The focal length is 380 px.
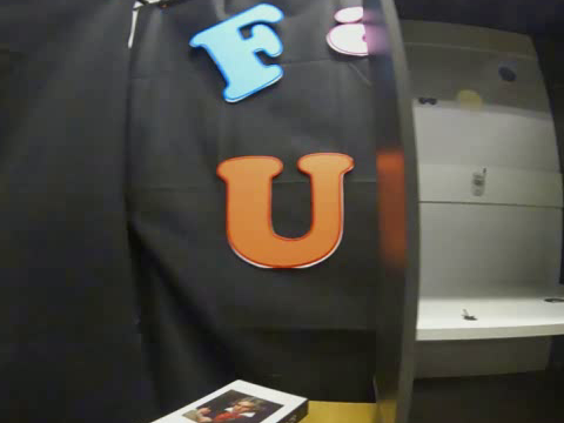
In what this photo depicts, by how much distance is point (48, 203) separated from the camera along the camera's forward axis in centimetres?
67.6

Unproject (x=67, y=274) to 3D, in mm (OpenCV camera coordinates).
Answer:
(-457, 131, 695)

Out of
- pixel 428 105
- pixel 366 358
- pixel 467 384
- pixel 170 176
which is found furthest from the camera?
pixel 170 176

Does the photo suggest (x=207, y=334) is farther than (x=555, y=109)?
Yes

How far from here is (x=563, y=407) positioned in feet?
1.259

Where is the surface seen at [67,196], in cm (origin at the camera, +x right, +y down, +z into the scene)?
(-45.8, -5.6, 71.8)

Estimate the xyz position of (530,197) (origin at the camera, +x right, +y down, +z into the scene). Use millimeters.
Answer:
(442, -50, 571)

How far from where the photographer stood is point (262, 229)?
837 millimetres

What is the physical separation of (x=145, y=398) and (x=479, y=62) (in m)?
1.164

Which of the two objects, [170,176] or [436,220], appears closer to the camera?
[436,220]

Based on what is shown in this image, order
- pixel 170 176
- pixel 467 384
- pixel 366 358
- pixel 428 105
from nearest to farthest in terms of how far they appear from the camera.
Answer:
pixel 467 384 → pixel 428 105 → pixel 366 358 → pixel 170 176

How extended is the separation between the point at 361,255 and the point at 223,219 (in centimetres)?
32.5

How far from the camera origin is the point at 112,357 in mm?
755

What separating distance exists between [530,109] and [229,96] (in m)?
0.685

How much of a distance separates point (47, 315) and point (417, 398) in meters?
0.728

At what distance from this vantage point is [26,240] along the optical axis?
2.041 ft

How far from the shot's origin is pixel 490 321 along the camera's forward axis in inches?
13.80

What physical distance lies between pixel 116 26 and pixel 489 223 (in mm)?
1040

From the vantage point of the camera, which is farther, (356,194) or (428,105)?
(356,194)

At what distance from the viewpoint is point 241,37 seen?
0.942 metres

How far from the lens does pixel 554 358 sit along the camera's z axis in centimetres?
51.1

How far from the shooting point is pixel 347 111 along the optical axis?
859mm

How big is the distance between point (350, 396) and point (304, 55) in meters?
0.957
